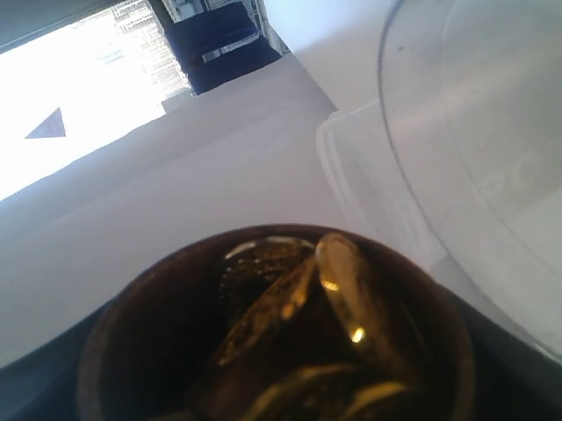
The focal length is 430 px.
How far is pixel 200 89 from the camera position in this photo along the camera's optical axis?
5.362 feet

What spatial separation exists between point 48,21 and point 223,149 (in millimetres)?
2032

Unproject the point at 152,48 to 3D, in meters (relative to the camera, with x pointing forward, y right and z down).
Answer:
(2.138, -0.626, -0.702)

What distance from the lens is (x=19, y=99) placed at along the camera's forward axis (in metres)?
1.937

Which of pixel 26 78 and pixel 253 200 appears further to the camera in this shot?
pixel 26 78

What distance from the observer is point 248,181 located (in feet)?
2.196

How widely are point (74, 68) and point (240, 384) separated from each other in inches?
90.12

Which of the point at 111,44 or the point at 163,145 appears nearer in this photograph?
the point at 163,145

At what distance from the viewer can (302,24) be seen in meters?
0.652

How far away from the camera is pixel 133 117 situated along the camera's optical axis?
1828 mm

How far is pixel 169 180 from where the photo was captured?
69.3 cm

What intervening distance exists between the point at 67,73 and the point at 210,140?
5.418ft

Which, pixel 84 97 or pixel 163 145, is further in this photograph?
pixel 84 97

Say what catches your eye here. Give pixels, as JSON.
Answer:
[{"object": "cup", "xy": [273, 343]}]

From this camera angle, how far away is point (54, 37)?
223.8 cm

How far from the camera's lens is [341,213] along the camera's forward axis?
0.611m

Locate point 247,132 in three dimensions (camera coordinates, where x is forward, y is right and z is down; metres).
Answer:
(0.729, -0.055, -0.100)
